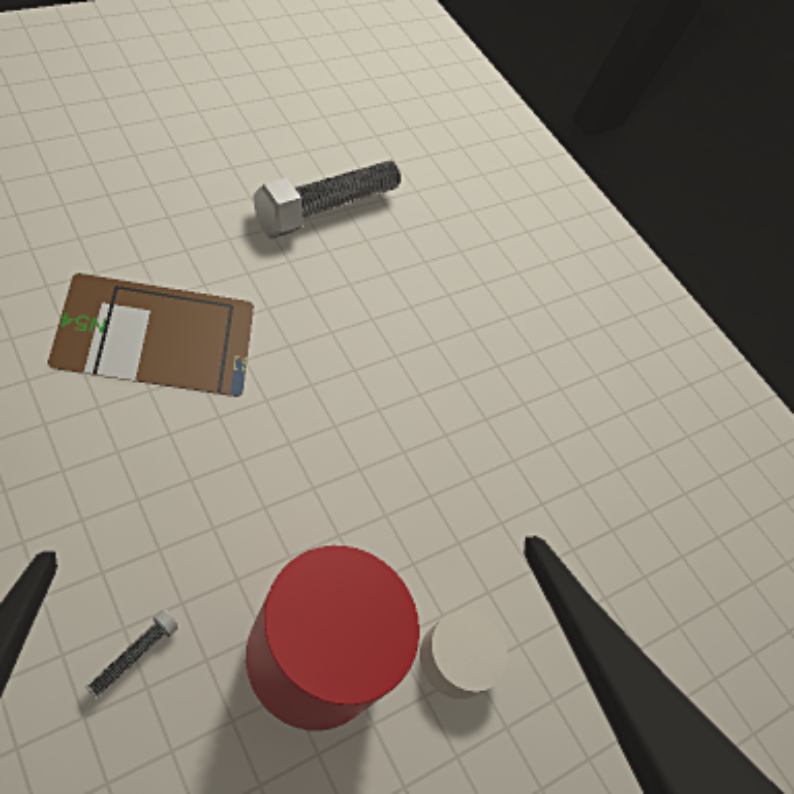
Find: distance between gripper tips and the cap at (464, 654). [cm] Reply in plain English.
Around 17.9 cm to the cap at (464, 654).

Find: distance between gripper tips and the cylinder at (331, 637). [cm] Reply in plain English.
Around 12.2 cm to the cylinder at (331, 637).

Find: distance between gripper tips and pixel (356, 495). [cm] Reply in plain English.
Around 19.9 cm to pixel (356, 495).

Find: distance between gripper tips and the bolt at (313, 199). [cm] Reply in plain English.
Around 28.8 cm to the bolt at (313, 199).

